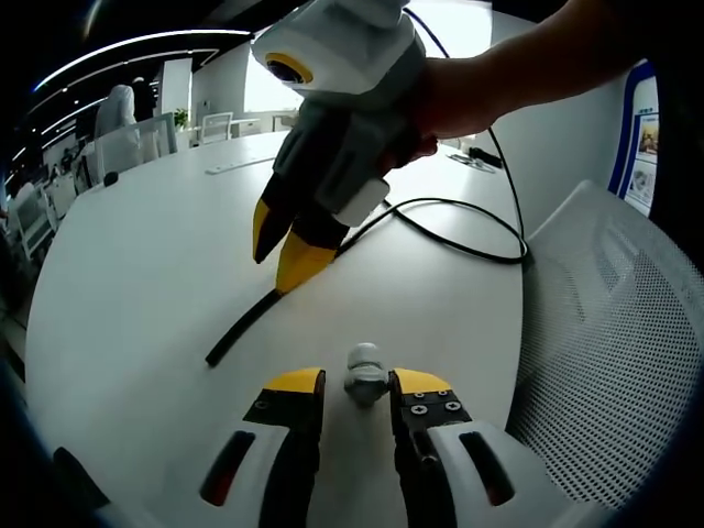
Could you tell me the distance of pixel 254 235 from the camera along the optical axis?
6.29 inches

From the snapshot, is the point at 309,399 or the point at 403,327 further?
the point at 403,327

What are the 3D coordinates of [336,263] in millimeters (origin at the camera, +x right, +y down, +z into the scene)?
(-18, -3, 212)

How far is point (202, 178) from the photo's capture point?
0.384 meters

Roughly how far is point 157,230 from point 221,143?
0.816 metres

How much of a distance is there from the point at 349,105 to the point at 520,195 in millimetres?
2534

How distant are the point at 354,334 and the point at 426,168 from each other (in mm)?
621

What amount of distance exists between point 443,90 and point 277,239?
15.1 centimetres

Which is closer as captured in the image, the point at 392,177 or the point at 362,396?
the point at 362,396

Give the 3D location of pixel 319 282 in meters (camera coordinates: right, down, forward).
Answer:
(-0.030, 0.013, 0.189)

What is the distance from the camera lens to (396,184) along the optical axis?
0.440 meters

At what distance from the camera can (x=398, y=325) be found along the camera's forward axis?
16.3 centimetres

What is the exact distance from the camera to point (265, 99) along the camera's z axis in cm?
332.9

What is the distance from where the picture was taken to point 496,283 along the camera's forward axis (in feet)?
0.718

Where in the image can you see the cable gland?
[364, 372]

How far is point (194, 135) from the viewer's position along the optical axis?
2505 mm

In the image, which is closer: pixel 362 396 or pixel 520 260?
pixel 362 396

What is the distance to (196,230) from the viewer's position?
0.750ft
